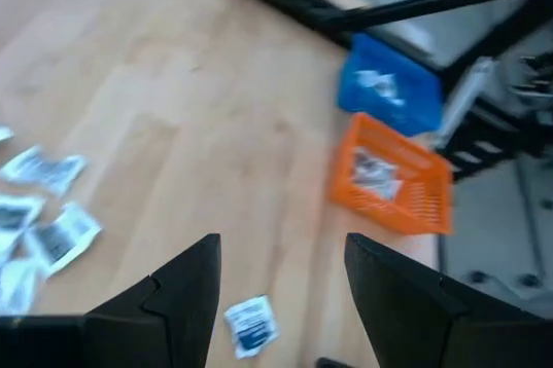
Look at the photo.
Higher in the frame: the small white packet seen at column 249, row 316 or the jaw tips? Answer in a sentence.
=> The jaw tips are higher in the frame.
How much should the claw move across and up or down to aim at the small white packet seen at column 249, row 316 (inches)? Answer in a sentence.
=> Adjust 0.5 inches to the left and 6.6 inches down.
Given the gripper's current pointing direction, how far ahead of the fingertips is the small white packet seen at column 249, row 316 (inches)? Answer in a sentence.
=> The small white packet seen at column 249, row 316 is 6.2 inches ahead.
